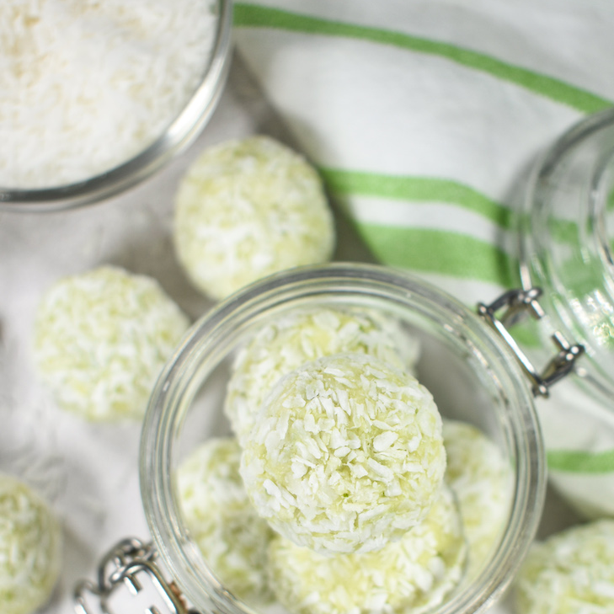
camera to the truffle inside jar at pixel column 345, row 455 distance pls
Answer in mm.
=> Estimated at 178 mm.
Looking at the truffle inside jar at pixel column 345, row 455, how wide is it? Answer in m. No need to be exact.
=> The truffle inside jar at pixel column 345, row 455: about 0.04 m.
